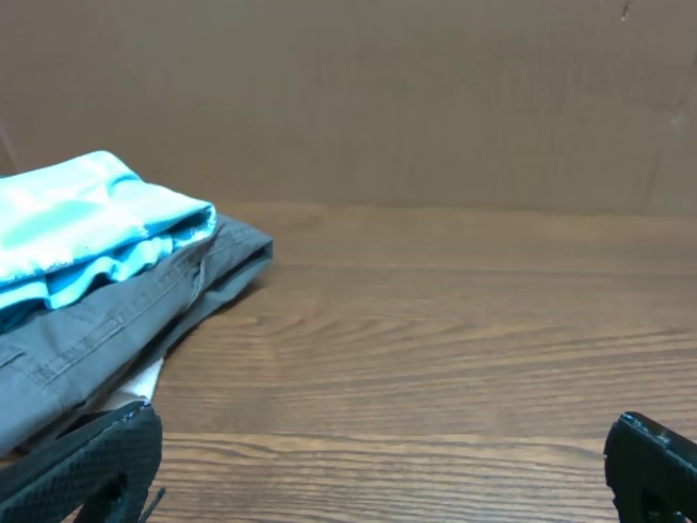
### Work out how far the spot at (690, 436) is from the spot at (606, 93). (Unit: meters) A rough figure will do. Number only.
0.39

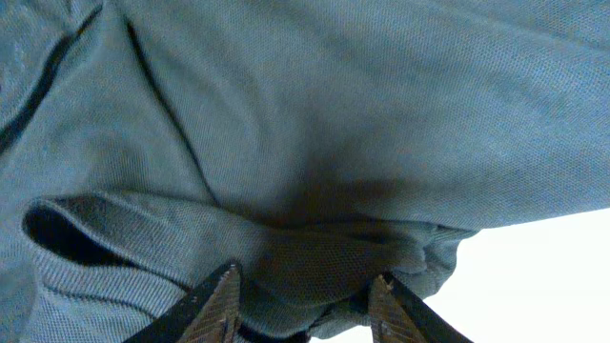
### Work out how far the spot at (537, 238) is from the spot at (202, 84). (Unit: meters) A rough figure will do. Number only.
0.15

